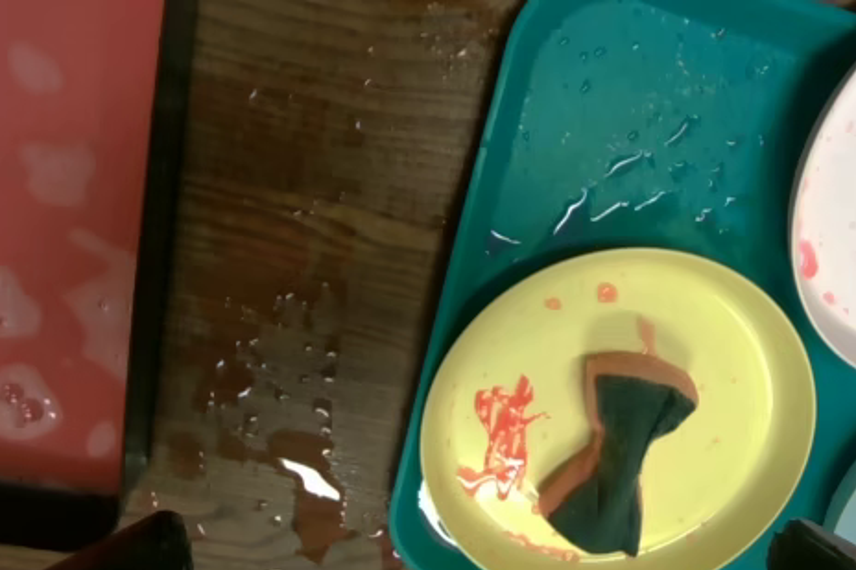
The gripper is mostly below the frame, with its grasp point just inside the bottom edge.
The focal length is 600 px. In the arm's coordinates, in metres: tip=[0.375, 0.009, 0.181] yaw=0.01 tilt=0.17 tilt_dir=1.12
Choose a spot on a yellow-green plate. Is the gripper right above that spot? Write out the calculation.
Yellow-green plate: at (613, 297)
Spot straight below the gripper: (449, 292)
Offset right in the image ≈ 0.076 m
Offset up in the image ≈ -0.005 m
Image right, in the arm's axes = (cos(yaw), sin(yaw)) = (cos(0.01), sin(0.01)) = (1.000, 0.010)
Image up, in the arm's axes = (-sin(yaw), cos(yaw)) = (-0.010, 1.000)
Move = offset right * image right + offset up * image up = 0.076 * (1.000, 0.010) + (-0.005) * (-0.010, 1.000) = (0.076, -0.004) m
Target = tip + move = (0.375, 0.009) + (0.076, -0.004) = (0.451, 0.005) m
Distance to move = sqrt(0.076^2 + (-0.004)^2) = 0.076 m
Lined up (within 0.02 m)? 0.076 >= 0.02, so no
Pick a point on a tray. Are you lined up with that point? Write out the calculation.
Tray: at (657, 102)
Spot straight below the gripper: (449, 292)
Offset right in the image ≈ 0.088 m
Offset up in the image ≈ 0.080 m
Image right, in the arm's axes = (cos(yaw), sin(yaw)) = (cos(0.01), sin(0.01)) = (1.000, 0.010)
Image up, in the arm's axes = (-sin(yaw), cos(yaw)) = (-0.010, 1.000)
Move = offset right * image right + offset up * image up = 0.088 * (1.000, 0.010) + 0.080 * (-0.010, 1.000) = (0.087, 0.081) m
Target = tip + move = (0.375, 0.009) + (0.087, 0.081) = (0.462, 0.090) m
Distance to move = sqrt(0.087^2 + 0.081^2) = 0.119 m
Lined up (within 0.02 m)? 0.119 >= 0.02, so no
